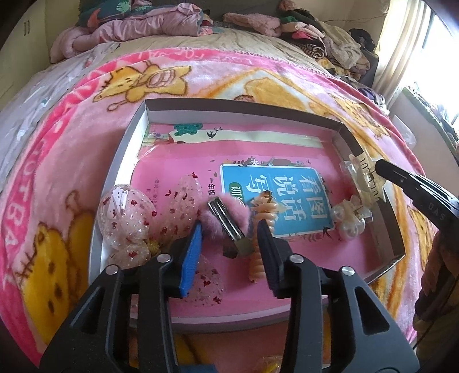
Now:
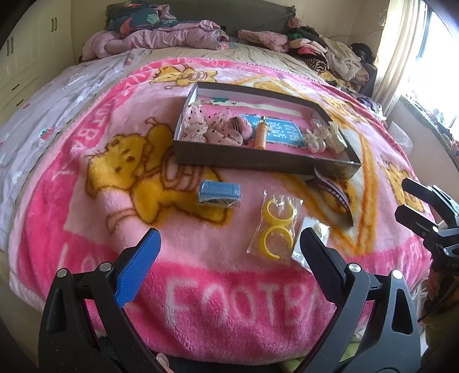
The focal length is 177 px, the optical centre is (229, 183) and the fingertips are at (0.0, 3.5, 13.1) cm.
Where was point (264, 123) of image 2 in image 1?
[269, 195]
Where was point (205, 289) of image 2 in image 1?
out of view
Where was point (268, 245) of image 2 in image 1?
out of view
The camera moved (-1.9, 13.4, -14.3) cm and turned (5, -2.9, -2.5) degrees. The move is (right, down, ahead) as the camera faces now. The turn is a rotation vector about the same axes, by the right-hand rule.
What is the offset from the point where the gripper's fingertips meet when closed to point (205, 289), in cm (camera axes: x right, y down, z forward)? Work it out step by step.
Match in image 1: out of view, so can't triangulate
Estimated depth ≈ 14.3 cm
Right of the camera ≈ -2.2 cm
Down from the camera ≈ 9.9 cm
Offset = (right, down, depth) − fingertips = (-2.2, 9.9, 14.3) − (0.0, 3.5, 13.1) = (-2.2, 6.4, 1.2) cm
Between the fingers? no
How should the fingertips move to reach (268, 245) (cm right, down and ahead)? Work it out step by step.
Match in image 1: out of view, so can't triangulate
Estimated depth ≈ 17.5 cm
Right of the camera ≈ 4.2 cm
Down from the camera ≈ 6.5 cm
Offset = (right, down, depth) − fingertips = (4.2, 6.5, 17.5) − (0.0, 3.5, 13.1) = (4.2, 3.0, 4.4) cm
Between the fingers? no
